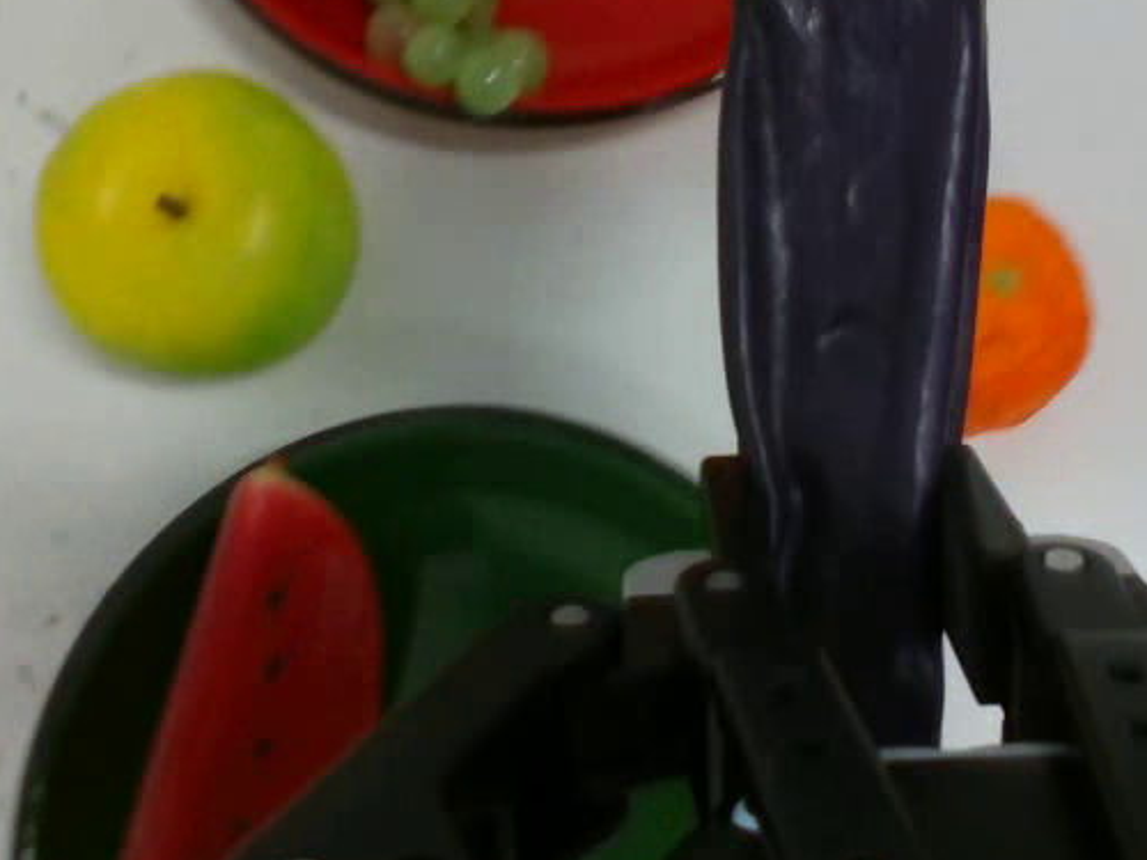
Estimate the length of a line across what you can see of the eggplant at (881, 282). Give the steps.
Real span ≈ 3.4 cm
Endpoints: (721, 279), (976, 284)
Span in pixels = √((976 - 721)² + (284 - 279)²) = 255 px
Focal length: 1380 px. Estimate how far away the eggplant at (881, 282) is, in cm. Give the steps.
Distance from the camera = focal length × real span / span in pixels = 1380 × 3.4 / 255 = 18.4 cm
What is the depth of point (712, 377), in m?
0.403
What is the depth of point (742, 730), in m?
0.115
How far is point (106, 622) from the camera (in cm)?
36.7
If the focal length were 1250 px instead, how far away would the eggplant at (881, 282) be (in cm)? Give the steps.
Distance from the camera = focal length × real span / span in pixels = 1250 × 3.4 / 255 = 16.7 cm
